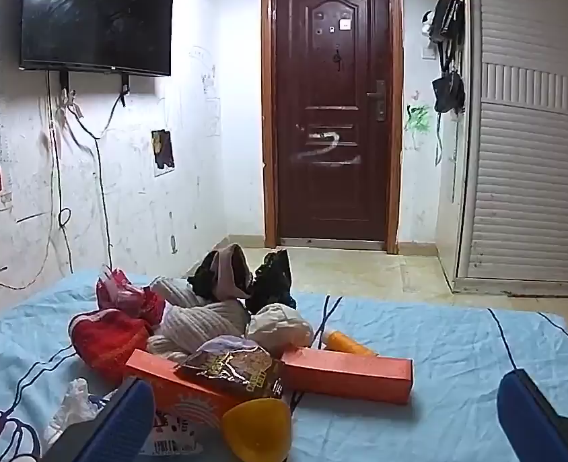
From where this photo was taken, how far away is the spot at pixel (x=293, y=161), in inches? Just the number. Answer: 109.0
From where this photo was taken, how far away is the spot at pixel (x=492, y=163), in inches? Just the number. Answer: 74.1
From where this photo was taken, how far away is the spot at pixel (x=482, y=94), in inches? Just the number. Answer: 70.8
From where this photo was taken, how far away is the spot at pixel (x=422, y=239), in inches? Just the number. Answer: 106.4
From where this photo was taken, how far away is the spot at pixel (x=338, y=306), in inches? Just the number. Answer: 15.8
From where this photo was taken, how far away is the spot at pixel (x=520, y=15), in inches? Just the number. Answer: 64.4
